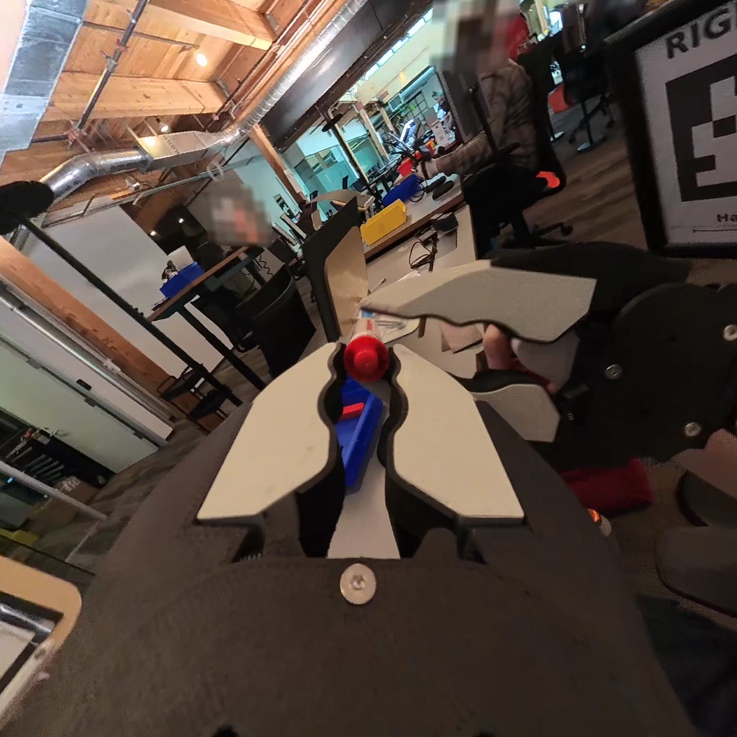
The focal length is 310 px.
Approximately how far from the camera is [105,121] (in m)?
3.840

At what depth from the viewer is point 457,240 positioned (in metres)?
1.253

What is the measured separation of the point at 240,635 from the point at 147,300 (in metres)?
6.147

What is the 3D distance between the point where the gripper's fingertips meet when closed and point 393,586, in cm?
10.4

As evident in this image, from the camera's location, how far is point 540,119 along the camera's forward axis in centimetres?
158.9

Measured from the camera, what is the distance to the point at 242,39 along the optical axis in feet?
12.865

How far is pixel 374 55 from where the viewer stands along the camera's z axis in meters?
4.759

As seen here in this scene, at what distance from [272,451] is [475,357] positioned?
571mm

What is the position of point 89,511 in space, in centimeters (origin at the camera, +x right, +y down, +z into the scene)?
(-282.5, 144.7, 312.8)

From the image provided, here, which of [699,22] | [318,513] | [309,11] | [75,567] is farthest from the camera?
[309,11]

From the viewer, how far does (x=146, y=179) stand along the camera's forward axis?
15.732 ft

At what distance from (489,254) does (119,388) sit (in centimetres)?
506.2

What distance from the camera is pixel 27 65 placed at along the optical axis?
5.992 feet

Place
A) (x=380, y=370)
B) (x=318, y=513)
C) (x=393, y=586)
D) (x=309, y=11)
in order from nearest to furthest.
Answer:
1. (x=393, y=586)
2. (x=318, y=513)
3. (x=380, y=370)
4. (x=309, y=11)

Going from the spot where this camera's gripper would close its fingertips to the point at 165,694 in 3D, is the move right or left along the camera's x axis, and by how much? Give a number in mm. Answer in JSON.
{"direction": "left", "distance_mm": 24}

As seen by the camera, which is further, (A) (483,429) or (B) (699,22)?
(B) (699,22)

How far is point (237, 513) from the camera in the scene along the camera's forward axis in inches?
2.50

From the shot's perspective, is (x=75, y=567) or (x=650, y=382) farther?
(x=75, y=567)

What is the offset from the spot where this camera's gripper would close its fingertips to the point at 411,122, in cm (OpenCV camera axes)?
(67.0, -384.2, 469.1)

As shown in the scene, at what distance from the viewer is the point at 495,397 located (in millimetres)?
132

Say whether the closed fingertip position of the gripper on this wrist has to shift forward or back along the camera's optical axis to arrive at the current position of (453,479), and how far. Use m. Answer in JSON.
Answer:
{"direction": "back", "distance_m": 0.073}

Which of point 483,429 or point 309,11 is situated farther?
point 309,11

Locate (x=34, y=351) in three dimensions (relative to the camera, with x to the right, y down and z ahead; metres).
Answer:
(-3.480, -0.174, 3.224)

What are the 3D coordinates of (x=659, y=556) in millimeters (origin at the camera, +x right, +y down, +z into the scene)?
(318, 205, 338)

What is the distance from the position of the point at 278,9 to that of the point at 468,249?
598.0 centimetres

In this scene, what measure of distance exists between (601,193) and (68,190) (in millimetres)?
5078

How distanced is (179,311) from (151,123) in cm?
404.1
